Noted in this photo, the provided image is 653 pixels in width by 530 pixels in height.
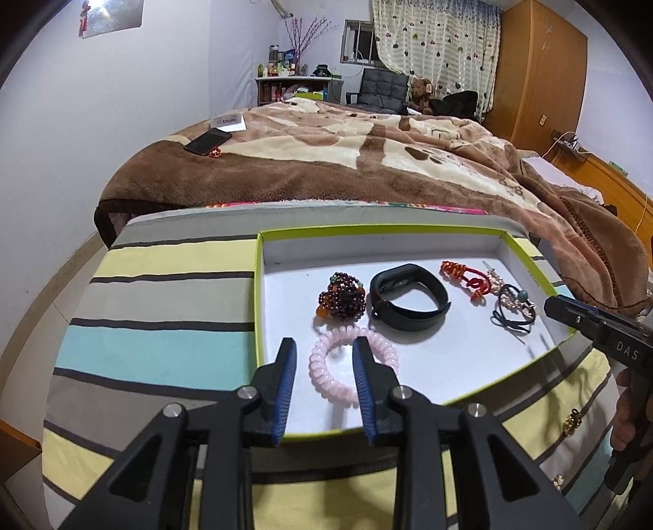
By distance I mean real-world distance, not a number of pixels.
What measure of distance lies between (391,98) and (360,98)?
29.0cm

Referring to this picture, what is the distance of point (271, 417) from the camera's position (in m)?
0.070

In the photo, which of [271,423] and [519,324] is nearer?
[271,423]

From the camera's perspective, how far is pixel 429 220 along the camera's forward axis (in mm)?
285

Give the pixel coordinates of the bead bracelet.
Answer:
(342,297)

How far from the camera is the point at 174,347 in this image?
0.149 metres

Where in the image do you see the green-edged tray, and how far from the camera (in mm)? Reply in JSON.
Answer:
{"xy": [258, 293], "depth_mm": 154}

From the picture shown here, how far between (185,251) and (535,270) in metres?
0.367

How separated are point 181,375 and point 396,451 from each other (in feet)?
0.457

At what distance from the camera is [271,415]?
0.071m

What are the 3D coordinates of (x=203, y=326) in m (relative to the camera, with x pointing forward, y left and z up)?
(0.164, 0.086, -0.034)

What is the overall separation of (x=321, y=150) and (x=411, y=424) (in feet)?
2.228

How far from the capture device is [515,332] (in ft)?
0.575

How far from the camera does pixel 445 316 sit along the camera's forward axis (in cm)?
18.4

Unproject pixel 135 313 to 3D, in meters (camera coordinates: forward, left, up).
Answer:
(0.162, 0.153, -0.027)

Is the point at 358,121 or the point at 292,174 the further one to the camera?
the point at 358,121

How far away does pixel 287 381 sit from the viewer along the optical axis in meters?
0.094

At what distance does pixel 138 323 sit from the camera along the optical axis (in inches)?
6.15

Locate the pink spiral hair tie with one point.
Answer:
(352, 364)

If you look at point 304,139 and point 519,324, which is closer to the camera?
point 519,324
